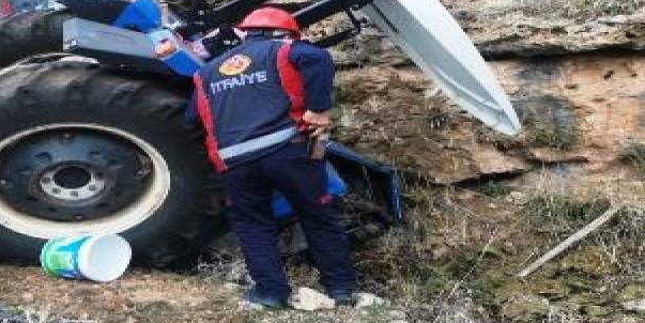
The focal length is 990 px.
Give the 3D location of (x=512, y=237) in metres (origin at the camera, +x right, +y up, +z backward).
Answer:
(0.98, -0.40, -5.27)

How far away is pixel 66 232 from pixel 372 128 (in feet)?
6.43

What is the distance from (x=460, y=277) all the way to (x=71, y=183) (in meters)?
2.00

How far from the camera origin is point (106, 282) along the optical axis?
454 centimetres

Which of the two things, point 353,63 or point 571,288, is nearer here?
point 571,288

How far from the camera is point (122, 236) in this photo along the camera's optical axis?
15.5 ft

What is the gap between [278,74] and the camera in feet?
14.2

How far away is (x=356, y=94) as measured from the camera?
599cm

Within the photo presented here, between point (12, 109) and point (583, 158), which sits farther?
point (583, 158)

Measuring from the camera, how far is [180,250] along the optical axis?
481cm

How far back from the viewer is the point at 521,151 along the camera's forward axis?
565cm

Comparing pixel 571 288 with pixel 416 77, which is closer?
pixel 571 288

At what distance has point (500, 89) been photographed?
4812 mm

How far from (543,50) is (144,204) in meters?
2.41

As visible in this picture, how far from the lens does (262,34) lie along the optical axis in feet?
14.9

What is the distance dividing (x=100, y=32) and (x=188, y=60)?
0.43 metres

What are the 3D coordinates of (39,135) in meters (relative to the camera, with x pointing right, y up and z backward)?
(-1.36, 0.13, -4.69)

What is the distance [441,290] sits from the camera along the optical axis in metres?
4.89

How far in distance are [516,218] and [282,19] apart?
5.81 feet

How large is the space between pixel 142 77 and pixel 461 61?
1.49 meters

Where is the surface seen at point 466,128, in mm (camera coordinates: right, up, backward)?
(812, 184, -5733)
